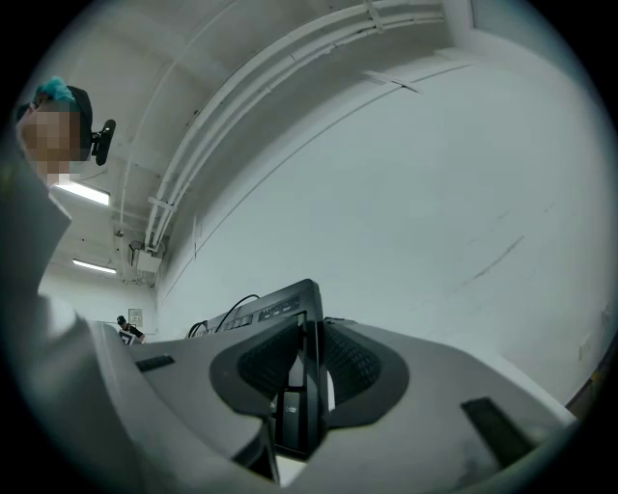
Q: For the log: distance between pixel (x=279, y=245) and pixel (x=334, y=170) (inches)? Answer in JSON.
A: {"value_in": 20.9}
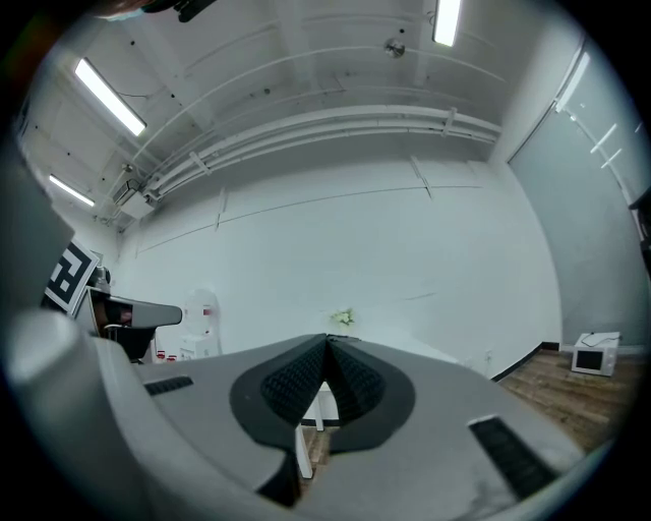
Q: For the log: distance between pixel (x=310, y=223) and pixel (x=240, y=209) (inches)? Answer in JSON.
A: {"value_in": 39.7}
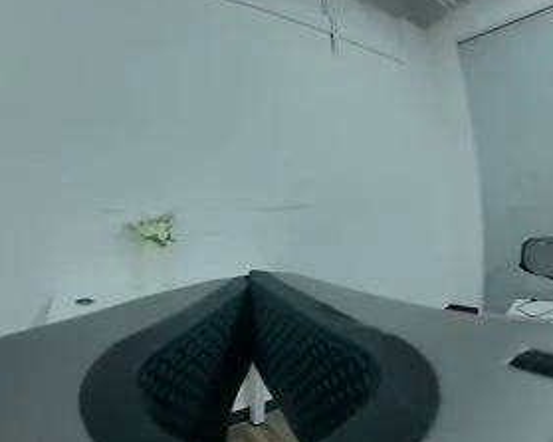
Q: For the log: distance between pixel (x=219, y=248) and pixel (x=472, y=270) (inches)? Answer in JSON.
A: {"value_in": 92.5}
